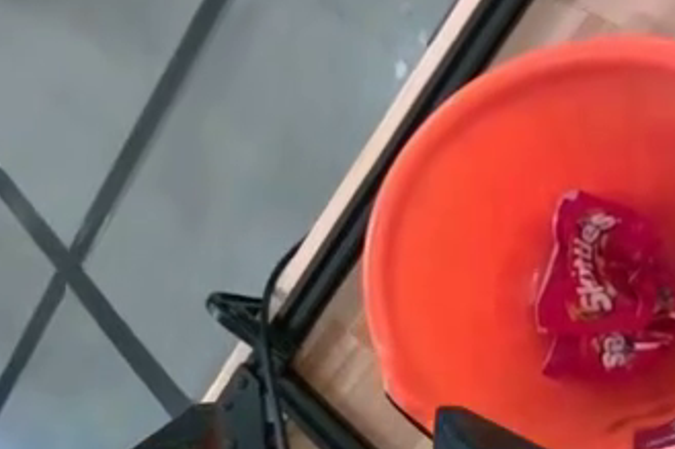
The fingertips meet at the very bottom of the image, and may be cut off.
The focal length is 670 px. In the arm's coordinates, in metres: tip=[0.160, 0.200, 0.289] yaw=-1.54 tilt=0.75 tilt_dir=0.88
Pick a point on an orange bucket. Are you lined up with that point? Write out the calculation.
Orange bucket: at (639, 119)
Where the gripper would land if lowered vertically: (594, 411)
Error right in the image ≈ 0.031 m
Error up in the image ≈ 0.119 m
Image right, in the arm's axes = (cos(yaw), sin(yaw)) = (cos(-1.54), sin(-1.54)) = (0.031, -1.000)
Image up, in the arm's axes = (-sin(yaw), cos(yaw)) = (1.000, 0.031)
Move = error right × image right + error up × image up = 0.031 × (0.031, -1.000) + 0.119 × (1.000, 0.031) = (0.120, -0.027) m
Goal = tip + move = (0.160, 0.200) + (0.120, -0.027) = (0.280, 0.173) m
Length of the move = √(0.120² + (-0.027)²) = 0.123 m
Lined up (within 0.02 m)? 0.123 ≥ 0.02, so no
